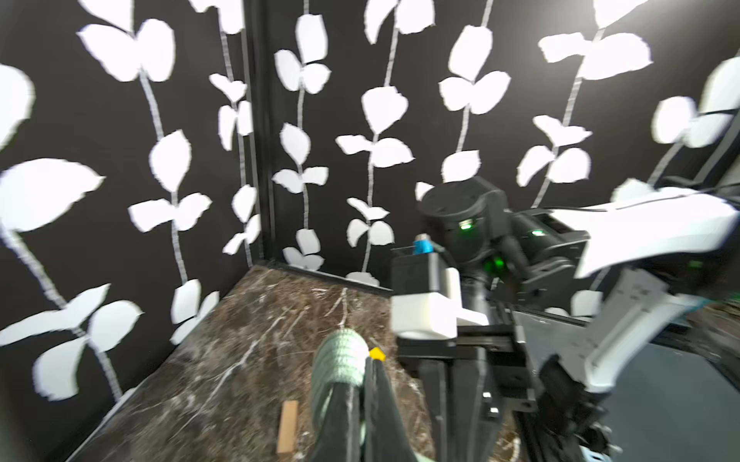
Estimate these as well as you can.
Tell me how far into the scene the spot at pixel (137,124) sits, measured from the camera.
Looks like 41.0 cm.
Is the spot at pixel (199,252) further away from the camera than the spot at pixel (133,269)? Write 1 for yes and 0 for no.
1
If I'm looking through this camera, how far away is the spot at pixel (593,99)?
It's about 53.2 cm away.
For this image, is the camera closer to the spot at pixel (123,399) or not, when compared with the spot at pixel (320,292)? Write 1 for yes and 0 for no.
1
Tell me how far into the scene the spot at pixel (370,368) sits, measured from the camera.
Depth: 8.5 cm.
